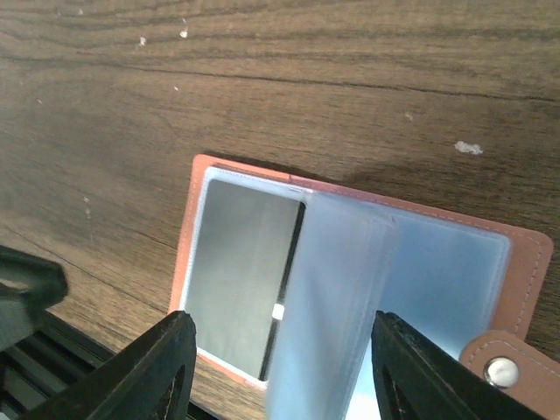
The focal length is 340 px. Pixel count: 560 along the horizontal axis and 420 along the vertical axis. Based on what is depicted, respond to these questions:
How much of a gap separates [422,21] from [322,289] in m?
0.113

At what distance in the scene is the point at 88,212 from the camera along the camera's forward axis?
23.0cm

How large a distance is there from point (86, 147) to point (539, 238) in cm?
25.5

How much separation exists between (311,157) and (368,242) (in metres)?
0.053

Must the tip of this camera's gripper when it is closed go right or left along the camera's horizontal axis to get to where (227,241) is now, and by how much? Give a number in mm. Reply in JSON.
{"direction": "left", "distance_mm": 26}

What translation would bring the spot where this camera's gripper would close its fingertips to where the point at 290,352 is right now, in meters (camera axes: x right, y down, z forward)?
(0.004, 0.023, 0.043)

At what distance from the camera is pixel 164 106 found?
0.198 m

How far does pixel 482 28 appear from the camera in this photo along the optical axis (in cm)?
12.6

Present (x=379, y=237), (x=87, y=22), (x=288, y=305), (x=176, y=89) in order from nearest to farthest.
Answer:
(x=379, y=237)
(x=288, y=305)
(x=176, y=89)
(x=87, y=22)

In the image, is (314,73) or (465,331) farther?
(314,73)

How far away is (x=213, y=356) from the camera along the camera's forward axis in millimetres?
173

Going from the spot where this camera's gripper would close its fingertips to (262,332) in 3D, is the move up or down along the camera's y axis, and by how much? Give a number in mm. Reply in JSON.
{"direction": "down", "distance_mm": 22}

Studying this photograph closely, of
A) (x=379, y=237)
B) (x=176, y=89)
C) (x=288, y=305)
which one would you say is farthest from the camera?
(x=176, y=89)

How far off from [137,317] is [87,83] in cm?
16.0

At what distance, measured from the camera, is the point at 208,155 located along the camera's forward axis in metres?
0.183

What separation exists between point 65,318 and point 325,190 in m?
0.215

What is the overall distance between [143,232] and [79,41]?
0.474ft

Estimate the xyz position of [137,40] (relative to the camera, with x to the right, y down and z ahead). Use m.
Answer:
(-0.086, -0.104, 0.208)

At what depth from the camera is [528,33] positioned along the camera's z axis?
0.120 m

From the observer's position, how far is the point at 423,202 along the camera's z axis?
13.6cm

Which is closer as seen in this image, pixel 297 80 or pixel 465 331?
pixel 465 331

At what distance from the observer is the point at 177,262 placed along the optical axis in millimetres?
190

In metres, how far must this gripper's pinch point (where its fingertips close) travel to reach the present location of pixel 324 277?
0.040

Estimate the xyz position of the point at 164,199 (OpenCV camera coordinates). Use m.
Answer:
(-0.067, -0.006, 0.199)

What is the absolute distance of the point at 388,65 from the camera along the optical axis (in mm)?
141

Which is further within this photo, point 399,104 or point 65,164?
point 65,164

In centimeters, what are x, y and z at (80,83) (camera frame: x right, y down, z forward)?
(-13.7, -8.7, 23.4)
